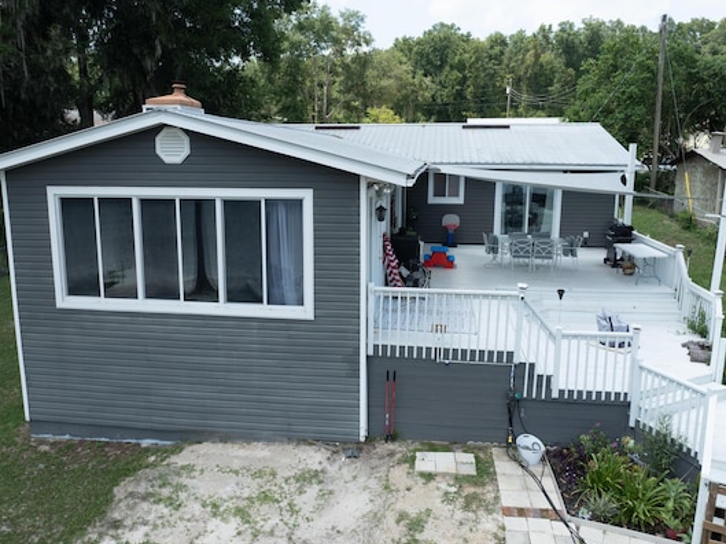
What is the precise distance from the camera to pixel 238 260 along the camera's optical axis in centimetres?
665

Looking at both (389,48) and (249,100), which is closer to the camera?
(249,100)

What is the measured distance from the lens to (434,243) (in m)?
14.7

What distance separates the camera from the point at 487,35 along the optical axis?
2572 inches

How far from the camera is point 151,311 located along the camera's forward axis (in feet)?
22.5

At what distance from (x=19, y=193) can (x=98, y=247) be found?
3.76 feet

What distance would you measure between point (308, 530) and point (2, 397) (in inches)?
231

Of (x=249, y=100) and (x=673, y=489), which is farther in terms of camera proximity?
(x=249, y=100)

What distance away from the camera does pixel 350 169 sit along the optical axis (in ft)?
19.9

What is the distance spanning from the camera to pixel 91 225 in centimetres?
676

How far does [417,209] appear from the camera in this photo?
47.9 ft

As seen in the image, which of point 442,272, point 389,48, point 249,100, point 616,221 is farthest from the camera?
point 389,48

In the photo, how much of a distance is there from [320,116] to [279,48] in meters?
24.0

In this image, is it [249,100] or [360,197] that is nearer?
[360,197]

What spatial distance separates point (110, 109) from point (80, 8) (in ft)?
14.7

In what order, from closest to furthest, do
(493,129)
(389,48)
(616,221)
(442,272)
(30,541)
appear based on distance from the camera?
(30,541) → (442,272) → (616,221) → (493,129) → (389,48)

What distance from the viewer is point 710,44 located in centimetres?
4245

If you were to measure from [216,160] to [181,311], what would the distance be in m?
1.85

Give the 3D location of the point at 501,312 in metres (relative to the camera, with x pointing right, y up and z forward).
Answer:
(2.14, -0.62, 8.91)

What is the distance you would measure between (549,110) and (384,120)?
20530 mm

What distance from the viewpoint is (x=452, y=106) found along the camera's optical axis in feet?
175

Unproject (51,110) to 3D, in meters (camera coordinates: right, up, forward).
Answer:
(-9.96, 5.16, 18.04)

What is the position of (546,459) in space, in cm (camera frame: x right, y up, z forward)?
(207, -211, 653)
